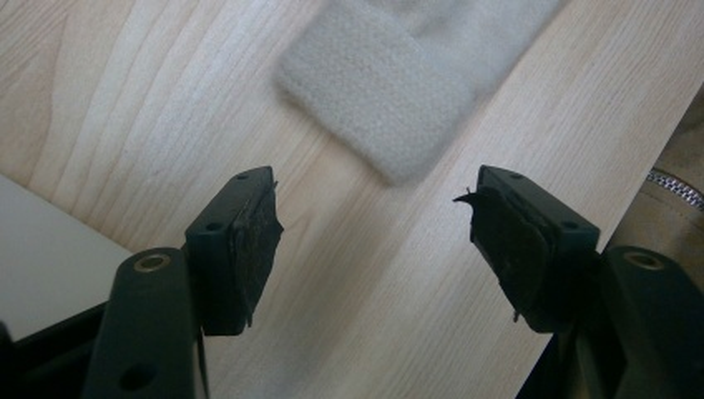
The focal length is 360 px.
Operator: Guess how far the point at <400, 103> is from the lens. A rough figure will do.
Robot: 0.15 meters
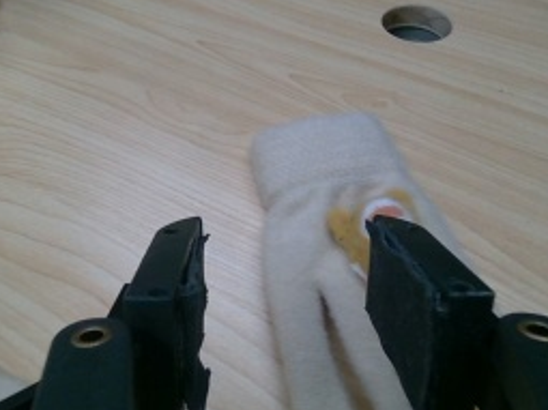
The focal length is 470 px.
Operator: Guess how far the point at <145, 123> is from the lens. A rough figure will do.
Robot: 0.28 meters
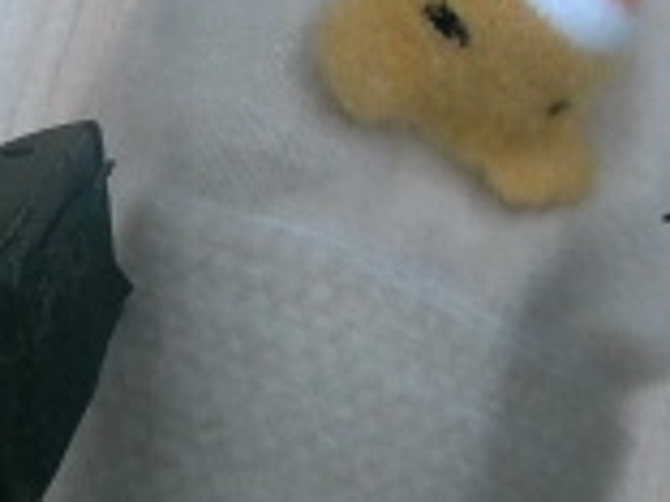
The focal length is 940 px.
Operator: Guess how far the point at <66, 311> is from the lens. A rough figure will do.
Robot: 0.09 meters
